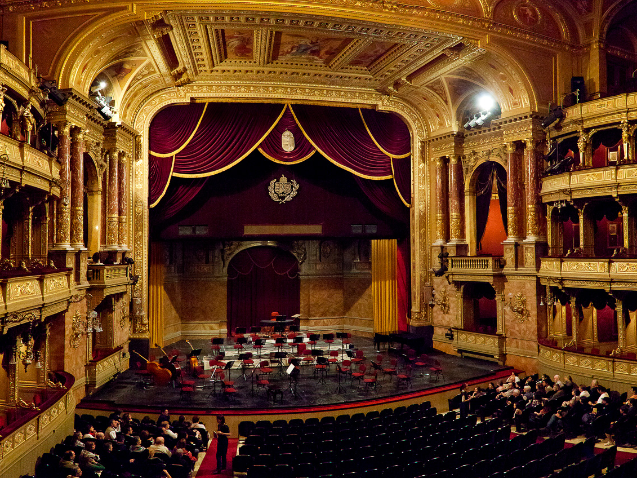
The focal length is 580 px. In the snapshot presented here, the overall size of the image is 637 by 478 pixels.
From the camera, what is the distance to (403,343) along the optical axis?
25070mm

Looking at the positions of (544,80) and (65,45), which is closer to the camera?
(65,45)

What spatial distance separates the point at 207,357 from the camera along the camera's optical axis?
2408cm

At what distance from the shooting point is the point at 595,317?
2236 centimetres

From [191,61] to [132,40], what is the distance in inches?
127

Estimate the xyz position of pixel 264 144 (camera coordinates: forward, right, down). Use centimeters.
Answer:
(2529, -235, -417)

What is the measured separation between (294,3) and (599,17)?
1225 centimetres

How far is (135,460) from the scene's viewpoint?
11902 millimetres

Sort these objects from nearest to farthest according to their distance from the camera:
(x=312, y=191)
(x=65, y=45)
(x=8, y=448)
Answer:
(x=8, y=448)
(x=65, y=45)
(x=312, y=191)

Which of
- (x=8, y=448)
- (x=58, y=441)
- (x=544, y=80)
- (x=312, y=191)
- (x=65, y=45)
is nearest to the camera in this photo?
(x=8, y=448)

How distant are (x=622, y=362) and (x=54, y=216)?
18614 mm

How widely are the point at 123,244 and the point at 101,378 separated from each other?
17.7ft

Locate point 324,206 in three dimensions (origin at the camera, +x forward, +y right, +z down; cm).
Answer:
(2655, 29, -149)

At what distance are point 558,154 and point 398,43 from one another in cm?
736

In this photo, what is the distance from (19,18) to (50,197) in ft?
18.4

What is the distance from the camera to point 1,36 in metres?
17.6

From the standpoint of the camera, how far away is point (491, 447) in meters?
12.4

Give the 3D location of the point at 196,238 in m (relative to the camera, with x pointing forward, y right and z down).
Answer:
(25.30, -5.35, -0.04)

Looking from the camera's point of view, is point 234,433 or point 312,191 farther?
point 312,191

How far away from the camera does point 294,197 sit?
1036 inches

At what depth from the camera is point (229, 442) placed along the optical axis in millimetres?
16034

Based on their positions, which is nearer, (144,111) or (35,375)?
(35,375)

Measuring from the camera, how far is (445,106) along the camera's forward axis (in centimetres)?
2579
